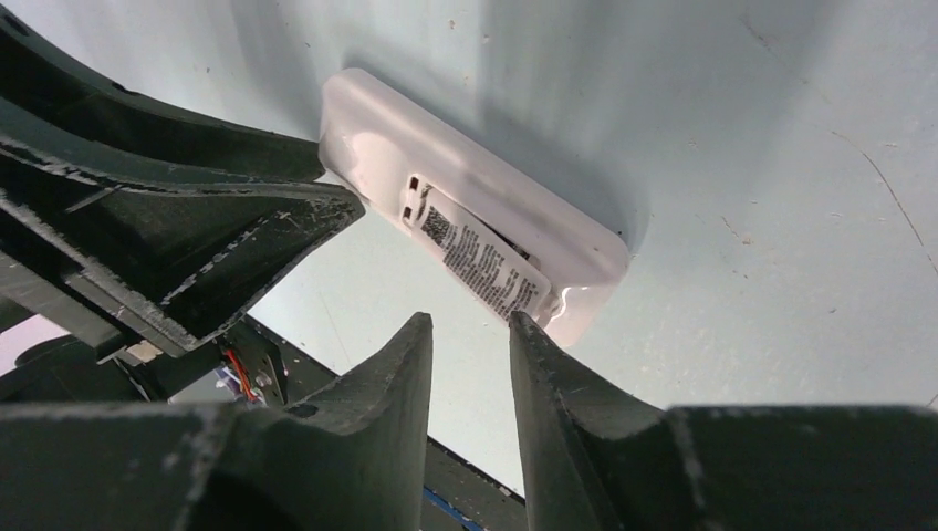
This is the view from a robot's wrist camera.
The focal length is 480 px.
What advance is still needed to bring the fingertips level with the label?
20 millimetres

